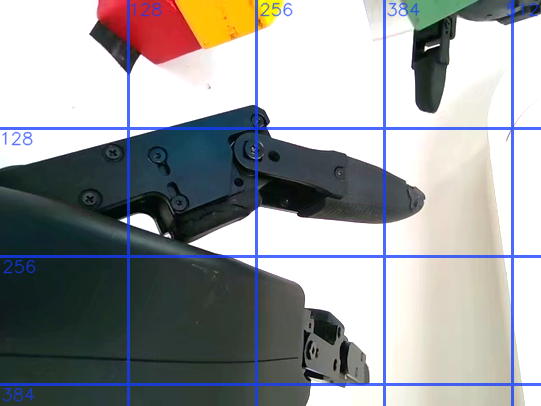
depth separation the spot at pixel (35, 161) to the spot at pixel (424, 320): 24 inches
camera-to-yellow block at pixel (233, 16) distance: 7 inches
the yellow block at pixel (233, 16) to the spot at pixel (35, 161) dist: 5 inches
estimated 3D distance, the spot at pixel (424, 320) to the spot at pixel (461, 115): 29 inches
